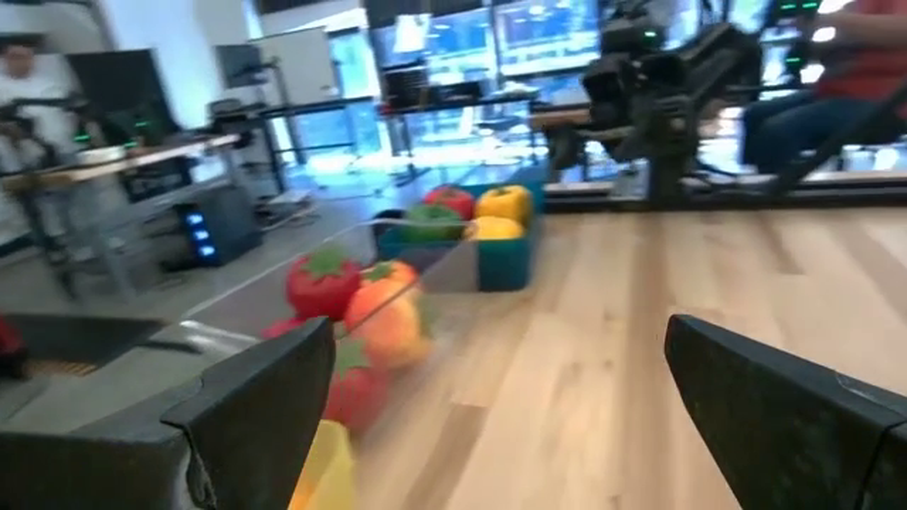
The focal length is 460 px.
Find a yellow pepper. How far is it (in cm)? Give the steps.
Location: (505, 203)
Edges: (481, 198), (530, 206)
Span in the image = sqrt((530 - 481)^2 + (206 - 198)^2) = 50 px
Physical span ≈ 6.8 cm
Distance from the camera = focal length * physical span / span in the image = 460 * 6.8 / 50 = 62.6 cm
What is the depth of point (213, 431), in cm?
6.4
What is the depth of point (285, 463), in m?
0.084
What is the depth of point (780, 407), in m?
0.073
